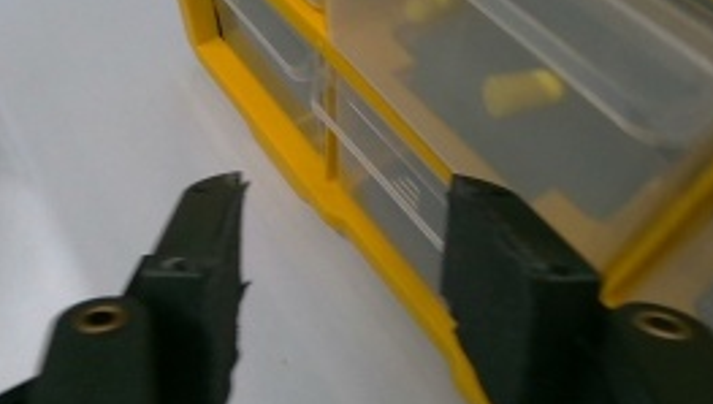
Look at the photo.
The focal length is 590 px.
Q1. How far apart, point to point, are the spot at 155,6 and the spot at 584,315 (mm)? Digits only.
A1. 378

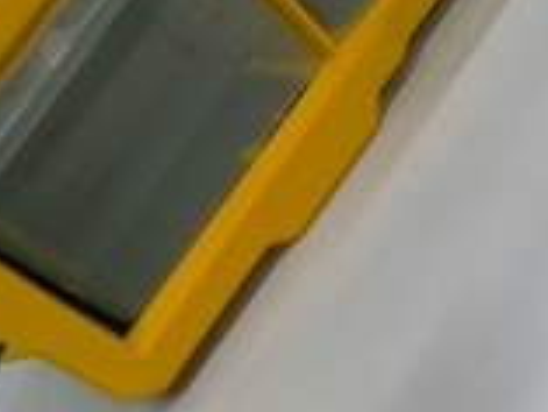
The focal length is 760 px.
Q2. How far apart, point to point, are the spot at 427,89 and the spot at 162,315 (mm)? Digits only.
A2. 118

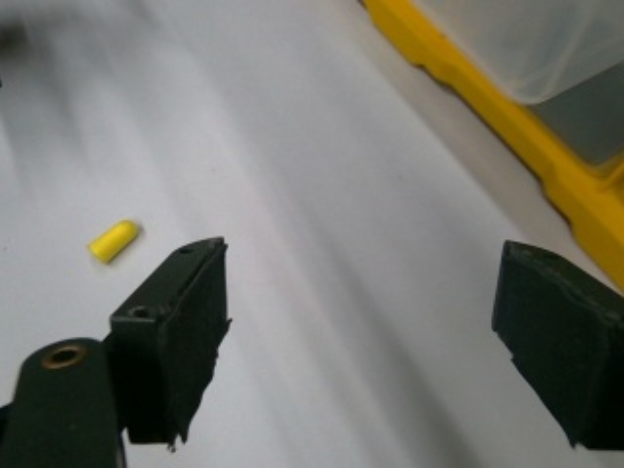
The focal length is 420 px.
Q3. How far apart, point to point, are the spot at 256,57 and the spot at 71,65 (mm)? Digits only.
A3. 127

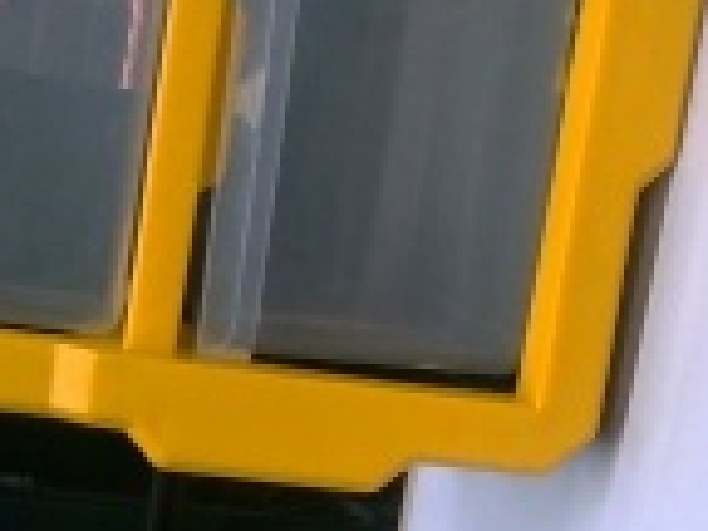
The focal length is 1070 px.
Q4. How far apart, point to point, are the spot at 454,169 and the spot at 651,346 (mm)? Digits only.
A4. 63

